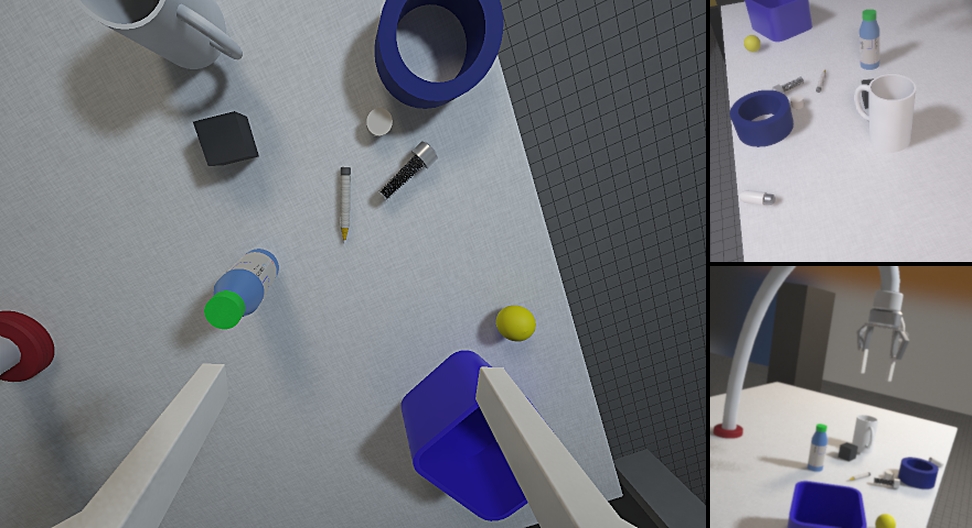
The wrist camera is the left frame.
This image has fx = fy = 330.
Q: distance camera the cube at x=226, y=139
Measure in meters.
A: around 0.314 m
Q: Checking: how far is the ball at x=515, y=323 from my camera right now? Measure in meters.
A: around 0.380 m
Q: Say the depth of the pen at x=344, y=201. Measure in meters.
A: around 0.363 m
